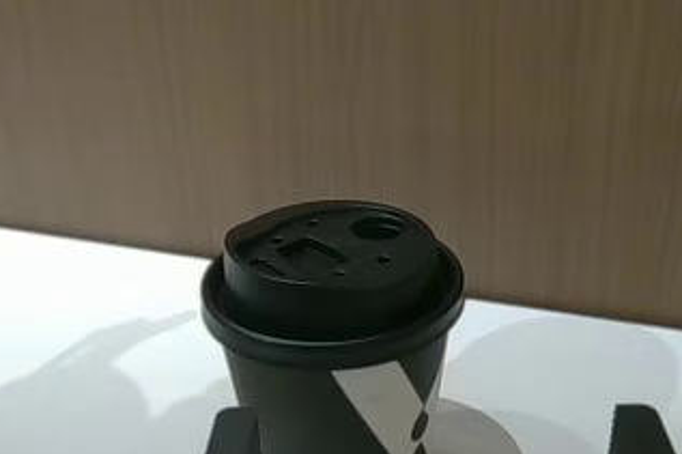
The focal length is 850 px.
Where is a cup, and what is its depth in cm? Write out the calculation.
Pixel: (330, 386)
Edges: (238, 397), (458, 318)
Span in the image = √((458 - 238)² + (397 - 318)²) = 234 px
Actual span ≈ 7.8 cm
Depth = focal length · actual span / span in the image = 850 · 7.8 / 234 = 28.3 cm
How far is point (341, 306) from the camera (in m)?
0.260
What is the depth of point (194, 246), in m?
0.507
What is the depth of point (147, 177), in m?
0.495
